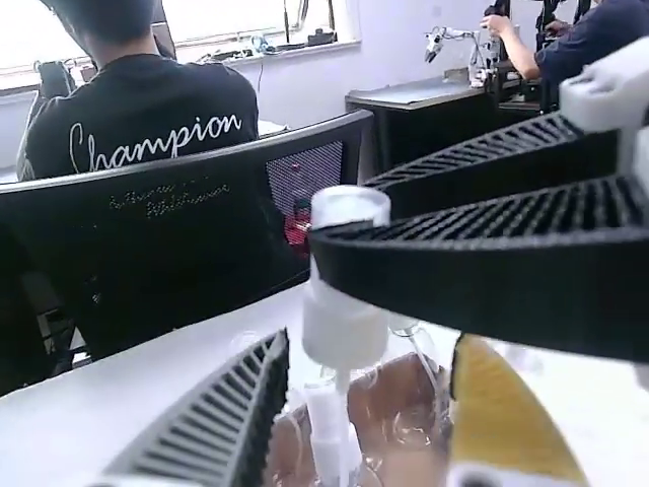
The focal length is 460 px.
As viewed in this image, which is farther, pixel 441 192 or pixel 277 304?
pixel 277 304

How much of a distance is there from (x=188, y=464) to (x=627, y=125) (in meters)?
0.104

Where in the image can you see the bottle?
(351, 436)

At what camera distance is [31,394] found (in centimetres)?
39.9

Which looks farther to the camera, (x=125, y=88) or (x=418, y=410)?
(x=125, y=88)

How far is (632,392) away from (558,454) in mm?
356

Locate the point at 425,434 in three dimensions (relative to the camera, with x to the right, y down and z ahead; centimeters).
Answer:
(7.8, 14.0, 33.1)

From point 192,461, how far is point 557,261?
67mm

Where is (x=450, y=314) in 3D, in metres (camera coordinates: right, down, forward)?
(0.021, 0.011, 0.071)

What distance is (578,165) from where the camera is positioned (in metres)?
0.096

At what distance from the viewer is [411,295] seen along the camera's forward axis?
7.5cm

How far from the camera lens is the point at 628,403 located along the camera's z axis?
35.0 cm

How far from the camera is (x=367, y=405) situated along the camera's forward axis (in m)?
0.344

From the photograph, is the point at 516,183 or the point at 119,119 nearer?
the point at 516,183

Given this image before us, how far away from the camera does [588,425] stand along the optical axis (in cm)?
33.4

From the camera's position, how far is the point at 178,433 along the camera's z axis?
0.275ft

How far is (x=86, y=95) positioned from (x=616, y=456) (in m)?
0.701

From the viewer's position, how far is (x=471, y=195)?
0.107 meters
